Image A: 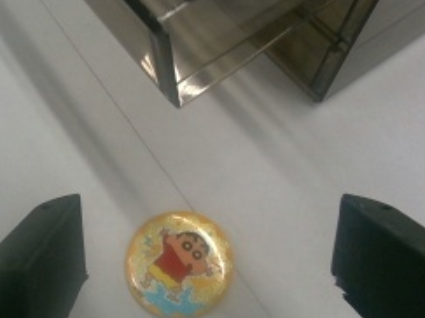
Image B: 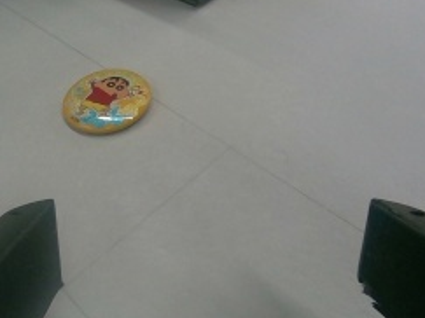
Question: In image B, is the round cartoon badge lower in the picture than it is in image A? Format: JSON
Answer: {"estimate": "no"}

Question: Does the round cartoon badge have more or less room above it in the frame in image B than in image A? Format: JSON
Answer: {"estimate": "less"}

